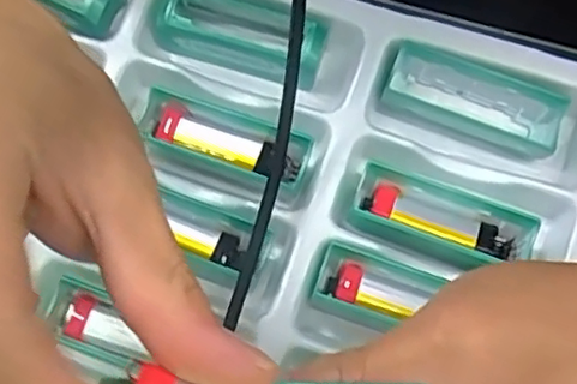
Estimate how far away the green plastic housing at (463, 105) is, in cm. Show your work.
Opposite edges: (390, 68), (559, 131)
Actual size ≈ 8.2 cm
Size in pixels = √((559 - 390)² + (131 - 68)²) = 180 px
Focal length ≈ 730 px
Distance from the camera = focal length × actual size / size in pixels = 730 × 8.2 / 180 = 33.3 cm
